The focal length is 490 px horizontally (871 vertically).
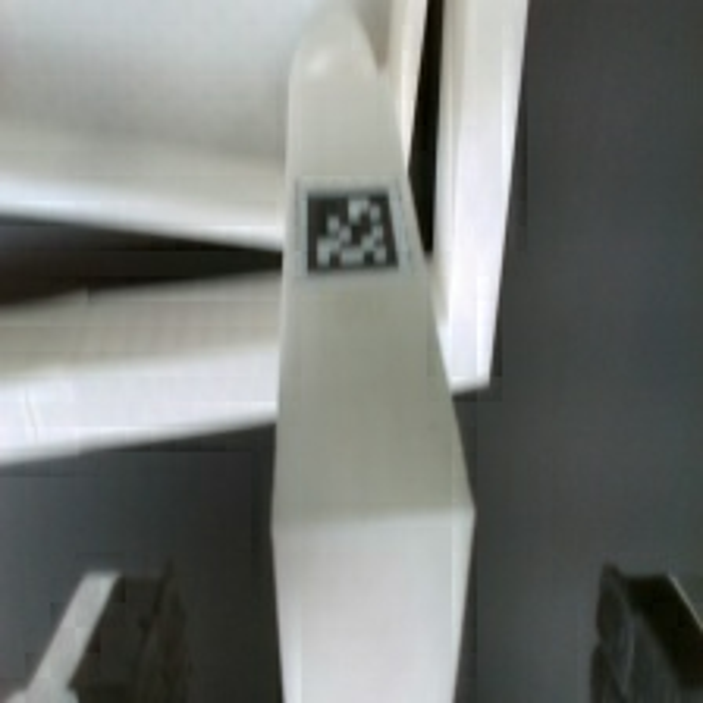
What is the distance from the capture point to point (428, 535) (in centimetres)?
7.3

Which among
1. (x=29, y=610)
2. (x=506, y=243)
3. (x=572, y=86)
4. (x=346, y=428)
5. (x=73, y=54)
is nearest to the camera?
(x=346, y=428)

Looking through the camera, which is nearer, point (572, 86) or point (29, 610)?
point (572, 86)

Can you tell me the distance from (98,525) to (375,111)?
0.665 ft

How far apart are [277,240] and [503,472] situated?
15.2 centimetres

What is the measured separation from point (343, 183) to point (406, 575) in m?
0.061

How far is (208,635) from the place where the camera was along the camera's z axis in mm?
291

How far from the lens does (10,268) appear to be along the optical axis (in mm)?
209

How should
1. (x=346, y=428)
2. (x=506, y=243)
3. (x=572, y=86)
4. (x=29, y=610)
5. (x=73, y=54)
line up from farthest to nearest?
(x=29, y=610) → (x=506, y=243) → (x=572, y=86) → (x=73, y=54) → (x=346, y=428)

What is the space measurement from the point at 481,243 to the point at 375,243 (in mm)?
99

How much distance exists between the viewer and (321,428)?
0.079 m

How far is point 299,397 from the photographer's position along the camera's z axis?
0.083m

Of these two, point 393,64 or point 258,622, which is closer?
point 393,64

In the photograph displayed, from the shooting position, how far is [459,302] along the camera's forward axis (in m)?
0.200

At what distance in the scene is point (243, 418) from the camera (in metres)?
0.207

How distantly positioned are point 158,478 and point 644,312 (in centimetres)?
24.8

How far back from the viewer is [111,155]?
193 mm

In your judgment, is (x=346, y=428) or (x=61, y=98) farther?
(x=61, y=98)

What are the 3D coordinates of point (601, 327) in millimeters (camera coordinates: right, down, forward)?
(122, -5, 248)

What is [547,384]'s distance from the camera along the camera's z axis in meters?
0.256

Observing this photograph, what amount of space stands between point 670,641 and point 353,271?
0.209 feet

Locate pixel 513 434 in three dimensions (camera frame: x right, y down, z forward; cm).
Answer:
(8.4, 2.7, 26.5)

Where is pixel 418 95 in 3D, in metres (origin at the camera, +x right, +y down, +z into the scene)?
(0.026, -0.058, 0.203)
